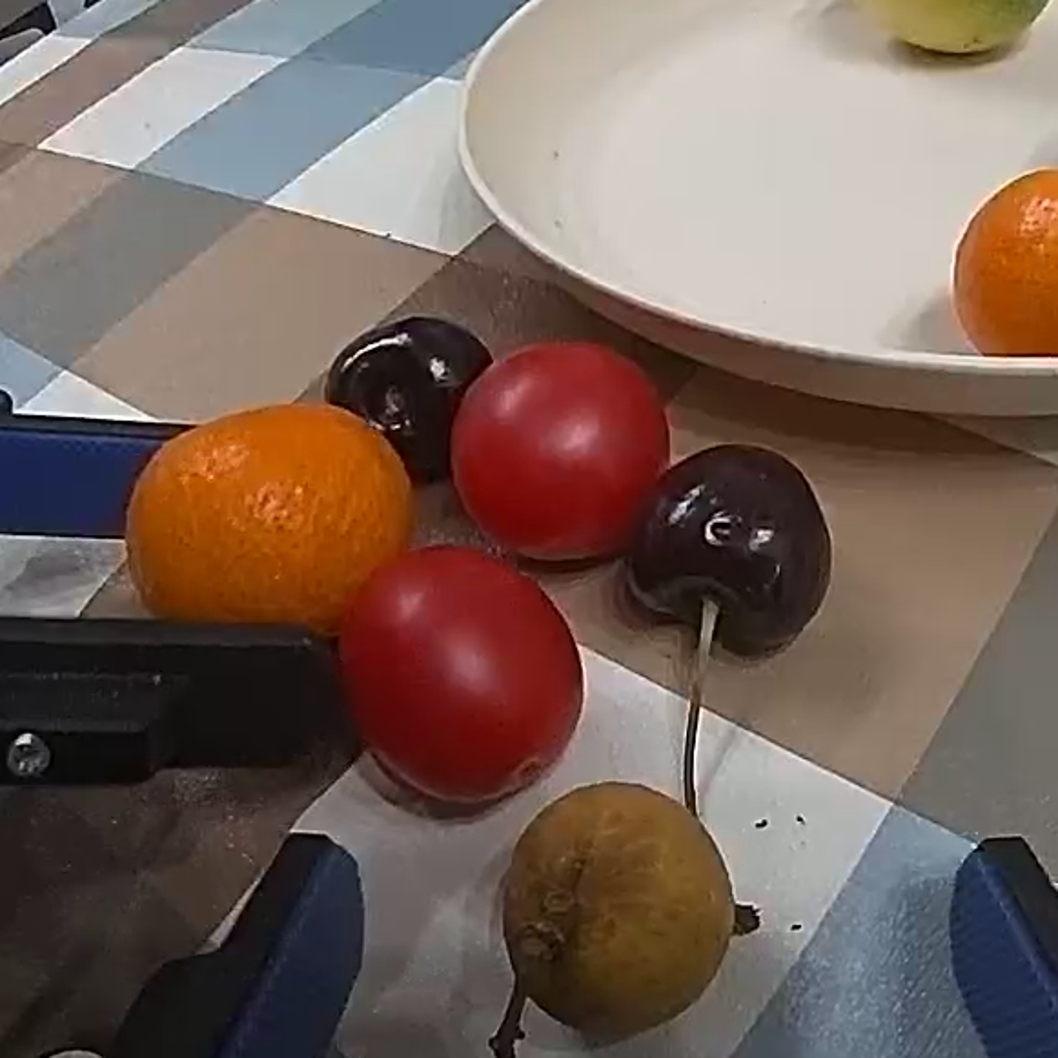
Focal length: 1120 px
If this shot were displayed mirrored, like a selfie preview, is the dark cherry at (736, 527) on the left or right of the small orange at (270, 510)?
left
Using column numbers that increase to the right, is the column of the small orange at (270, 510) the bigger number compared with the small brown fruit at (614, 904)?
no
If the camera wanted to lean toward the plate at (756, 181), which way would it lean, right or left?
right
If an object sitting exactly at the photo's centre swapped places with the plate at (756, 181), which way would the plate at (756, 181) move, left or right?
left
